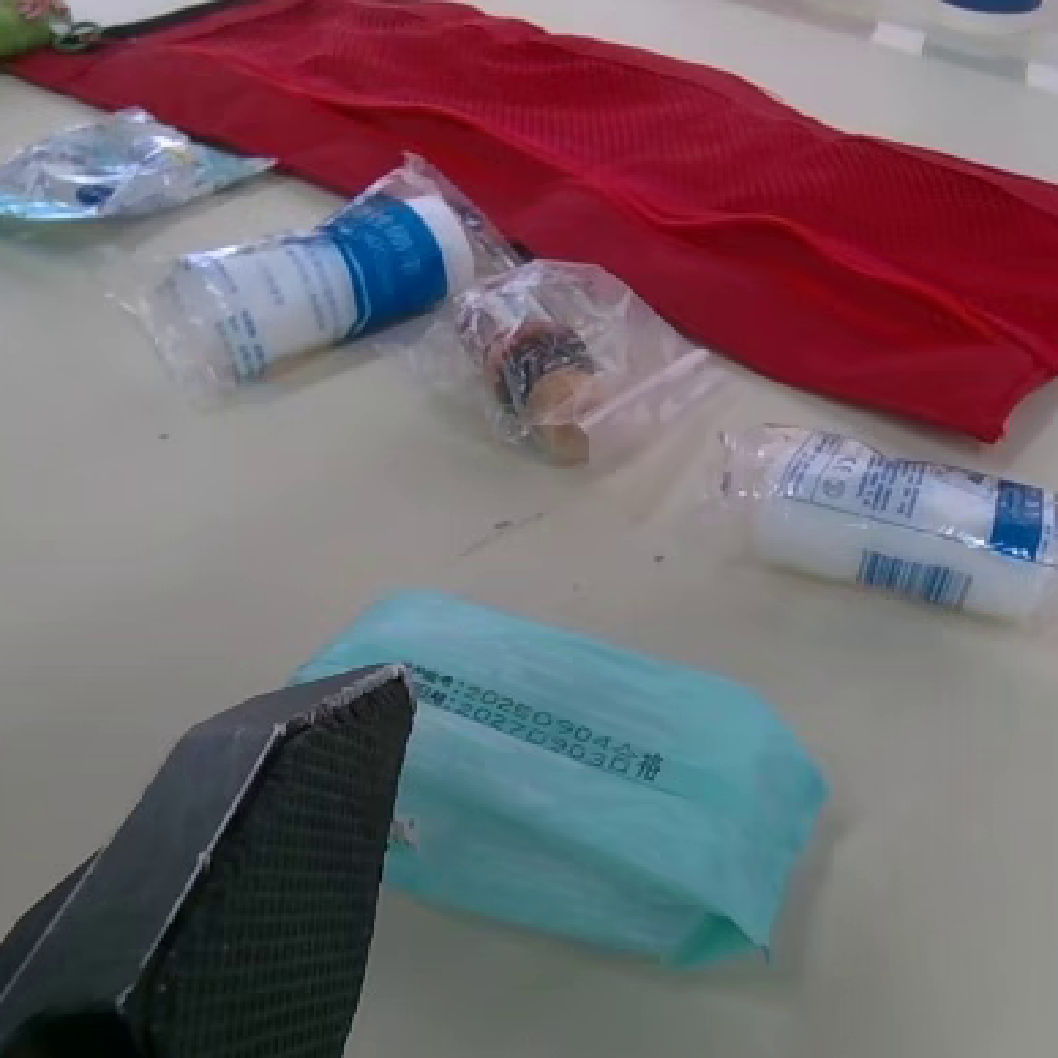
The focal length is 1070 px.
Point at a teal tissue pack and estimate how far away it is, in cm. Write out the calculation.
Position in the image: (568, 781)
Edge pixels: (507, 919), (589, 639)
Size in the image = √((589 − 507)² + (919 − 639)²) = 292 px
Real size ≈ 5.0 cm
Distance = focal length × real size ÷ size in the image = 1070 × 5.0 ÷ 292 = 18.3 cm
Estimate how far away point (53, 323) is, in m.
0.31
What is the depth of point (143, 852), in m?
0.07
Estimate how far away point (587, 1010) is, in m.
0.16
